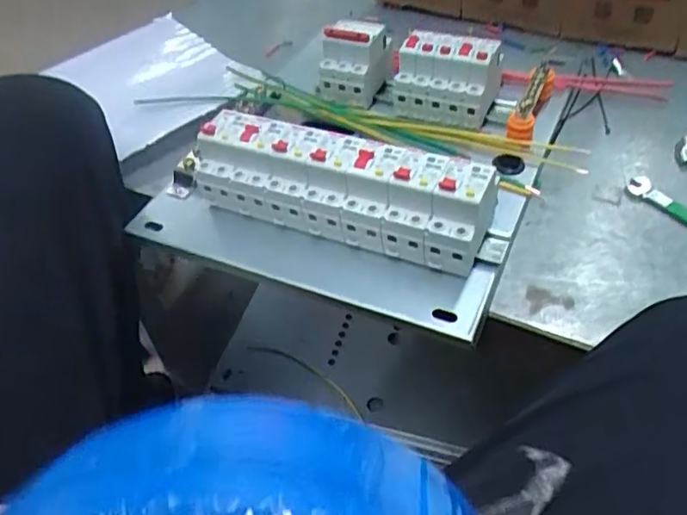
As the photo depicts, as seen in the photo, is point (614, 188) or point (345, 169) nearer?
point (345, 169)

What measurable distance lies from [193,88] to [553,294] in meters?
0.418

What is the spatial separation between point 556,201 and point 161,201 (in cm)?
36.9

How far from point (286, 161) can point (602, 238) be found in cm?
27.6

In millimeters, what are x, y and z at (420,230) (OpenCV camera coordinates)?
(59, -21, 461)

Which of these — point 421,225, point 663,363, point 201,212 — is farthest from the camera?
point 201,212

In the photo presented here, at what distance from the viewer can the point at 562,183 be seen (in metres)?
0.571

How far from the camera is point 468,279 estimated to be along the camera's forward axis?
0.473 meters

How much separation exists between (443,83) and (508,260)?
20.7 cm

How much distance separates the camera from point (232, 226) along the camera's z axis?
0.556 m

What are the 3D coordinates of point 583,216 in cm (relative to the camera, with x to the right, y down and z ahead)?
(21.4, -3.7, 53.7)

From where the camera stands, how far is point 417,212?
462 millimetres

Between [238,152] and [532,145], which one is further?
[532,145]

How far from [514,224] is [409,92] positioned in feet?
0.598

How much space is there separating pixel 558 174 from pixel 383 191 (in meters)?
0.211

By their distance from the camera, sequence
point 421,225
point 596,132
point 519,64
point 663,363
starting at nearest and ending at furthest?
1. point 663,363
2. point 421,225
3. point 596,132
4. point 519,64

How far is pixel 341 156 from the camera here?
1.594ft

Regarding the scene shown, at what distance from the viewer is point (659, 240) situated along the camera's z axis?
0.506 metres

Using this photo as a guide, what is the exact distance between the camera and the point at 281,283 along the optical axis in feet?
1.619

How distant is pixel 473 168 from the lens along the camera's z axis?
460 millimetres

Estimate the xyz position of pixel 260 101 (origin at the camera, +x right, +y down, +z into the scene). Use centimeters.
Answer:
(-8.8, -16.5, 63.4)

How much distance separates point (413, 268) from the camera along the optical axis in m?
0.492

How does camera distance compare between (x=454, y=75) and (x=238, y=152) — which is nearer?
(x=238, y=152)
